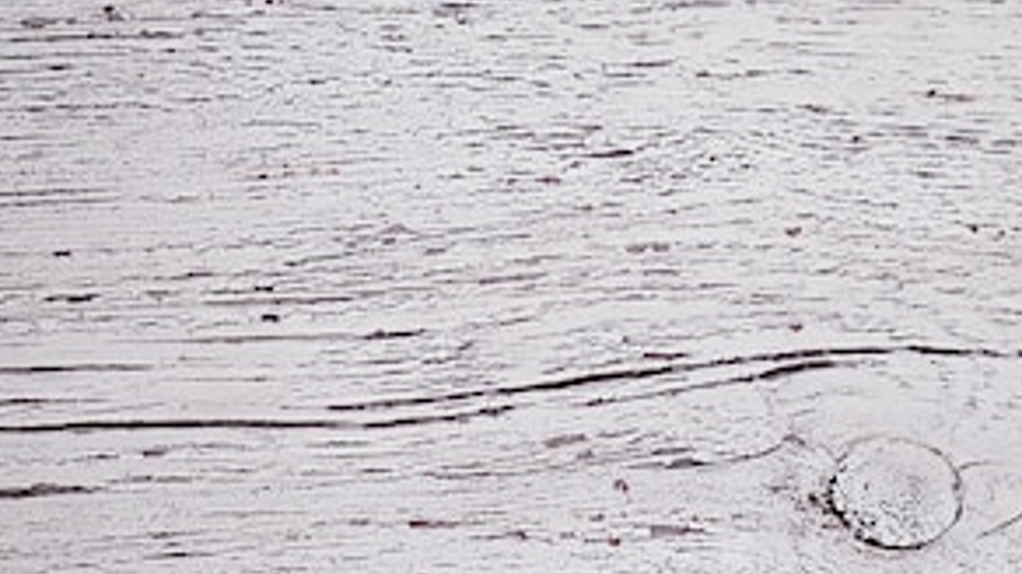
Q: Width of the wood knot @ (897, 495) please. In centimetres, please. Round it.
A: 2
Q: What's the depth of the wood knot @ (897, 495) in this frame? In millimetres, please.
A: 319
